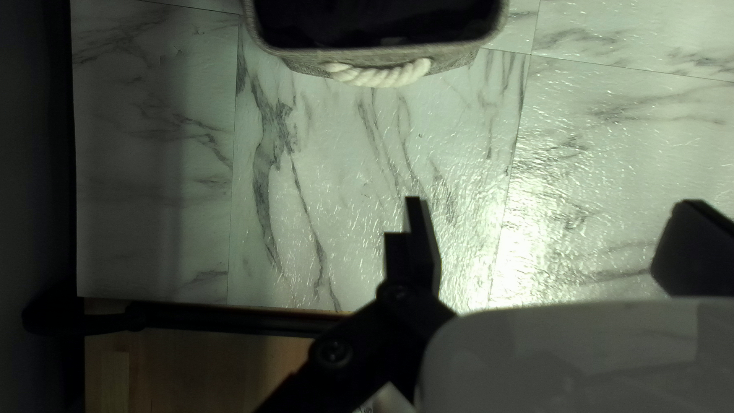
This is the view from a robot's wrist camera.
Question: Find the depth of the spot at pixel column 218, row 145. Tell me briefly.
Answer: 17.1 inches.

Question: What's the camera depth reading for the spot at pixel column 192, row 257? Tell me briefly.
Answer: Somewhere near 18.0 inches.

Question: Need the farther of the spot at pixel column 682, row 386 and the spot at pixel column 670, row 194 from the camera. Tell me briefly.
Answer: Looks like the spot at pixel column 670, row 194.

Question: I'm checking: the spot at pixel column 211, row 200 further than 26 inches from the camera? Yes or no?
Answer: No.

